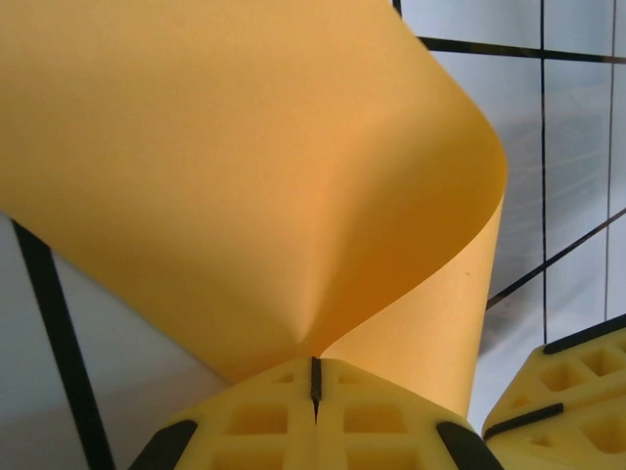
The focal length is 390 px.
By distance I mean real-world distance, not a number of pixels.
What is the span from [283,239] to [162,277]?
0.027 meters

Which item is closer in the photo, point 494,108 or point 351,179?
point 351,179

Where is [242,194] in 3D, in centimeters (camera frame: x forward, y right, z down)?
(8.1, -1.5, -0.9)

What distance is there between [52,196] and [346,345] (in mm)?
70

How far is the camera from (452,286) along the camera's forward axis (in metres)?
0.100

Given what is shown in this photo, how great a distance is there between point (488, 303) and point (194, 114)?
0.140 m

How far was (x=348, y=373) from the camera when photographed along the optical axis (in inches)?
3.21

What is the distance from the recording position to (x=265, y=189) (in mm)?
84

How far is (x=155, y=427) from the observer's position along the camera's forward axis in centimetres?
7.9

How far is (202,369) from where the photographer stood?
0.085 meters

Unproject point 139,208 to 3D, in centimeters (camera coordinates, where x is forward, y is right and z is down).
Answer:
(7.0, -3.1, -0.5)

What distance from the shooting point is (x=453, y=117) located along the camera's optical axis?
0.105 m

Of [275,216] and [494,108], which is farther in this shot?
[494,108]

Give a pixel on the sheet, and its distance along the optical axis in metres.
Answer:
[245, 166], 0.081 metres

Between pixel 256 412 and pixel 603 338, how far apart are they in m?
0.110

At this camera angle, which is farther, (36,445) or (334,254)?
(334,254)

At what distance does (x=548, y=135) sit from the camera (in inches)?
7.23

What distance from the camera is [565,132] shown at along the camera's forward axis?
0.645 feet
